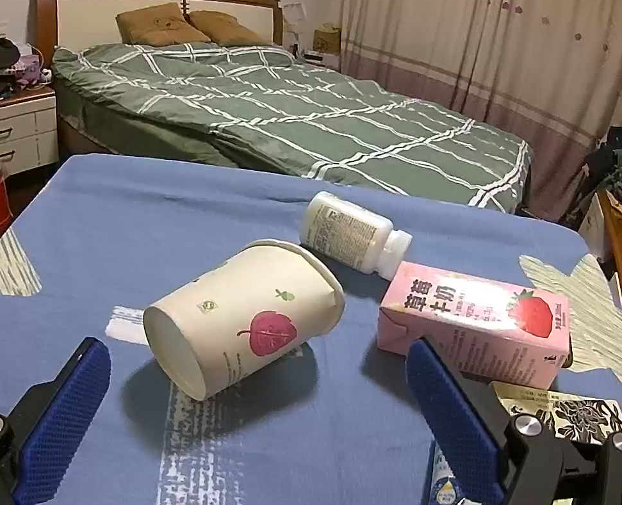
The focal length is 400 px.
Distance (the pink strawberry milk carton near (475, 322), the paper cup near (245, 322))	0.13m
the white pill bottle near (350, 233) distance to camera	0.31m
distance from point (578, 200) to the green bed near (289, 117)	2.22m
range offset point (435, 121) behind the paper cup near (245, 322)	1.61m
